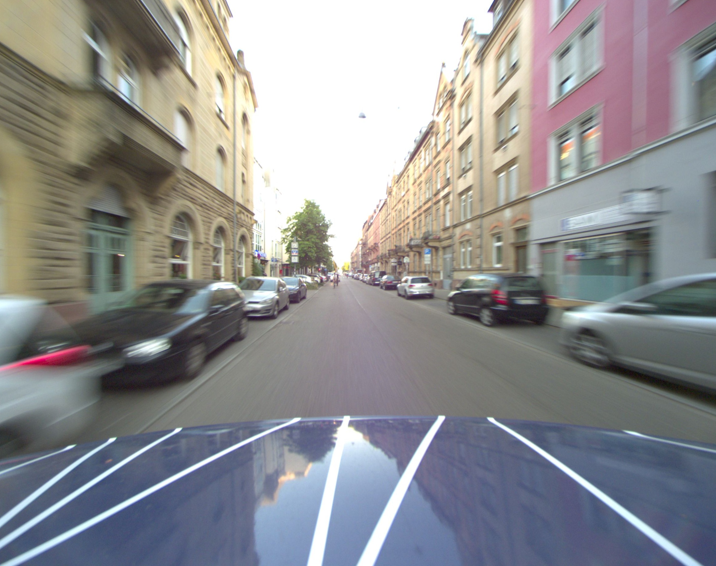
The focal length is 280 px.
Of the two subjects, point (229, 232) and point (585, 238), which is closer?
point (585, 238)

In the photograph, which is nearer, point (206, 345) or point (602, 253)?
point (206, 345)

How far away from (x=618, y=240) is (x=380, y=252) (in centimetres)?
5393

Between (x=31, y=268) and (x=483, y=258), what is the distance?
19.1 metres

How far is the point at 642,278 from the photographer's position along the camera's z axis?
364 inches

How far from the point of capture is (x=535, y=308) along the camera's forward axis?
25.9 feet

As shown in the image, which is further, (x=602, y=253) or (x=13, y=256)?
(x=602, y=253)

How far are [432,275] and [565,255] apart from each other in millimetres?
15959

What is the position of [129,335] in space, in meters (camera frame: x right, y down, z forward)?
(-3.17, 0.72, 3.77)

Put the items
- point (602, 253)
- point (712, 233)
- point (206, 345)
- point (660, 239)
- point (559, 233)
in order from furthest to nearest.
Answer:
point (559, 233) → point (602, 253) → point (660, 239) → point (712, 233) → point (206, 345)

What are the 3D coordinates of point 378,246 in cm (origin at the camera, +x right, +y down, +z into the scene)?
(453, -845, 6526)

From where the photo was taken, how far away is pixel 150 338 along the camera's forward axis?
3778mm

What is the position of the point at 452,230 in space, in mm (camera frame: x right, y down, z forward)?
(7539, -4270, 22777)

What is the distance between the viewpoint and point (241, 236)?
54.2 ft

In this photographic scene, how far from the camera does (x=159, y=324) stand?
4.26 metres

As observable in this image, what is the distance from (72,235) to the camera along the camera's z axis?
19.5 feet

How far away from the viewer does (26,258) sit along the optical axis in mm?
5064

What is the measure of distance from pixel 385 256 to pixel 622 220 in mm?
44485

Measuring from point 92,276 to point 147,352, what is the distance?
5559 millimetres

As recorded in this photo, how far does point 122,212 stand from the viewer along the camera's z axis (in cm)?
761

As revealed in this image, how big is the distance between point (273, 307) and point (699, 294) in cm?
917

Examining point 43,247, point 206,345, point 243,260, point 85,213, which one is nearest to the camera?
point 206,345

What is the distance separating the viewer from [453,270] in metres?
22.1
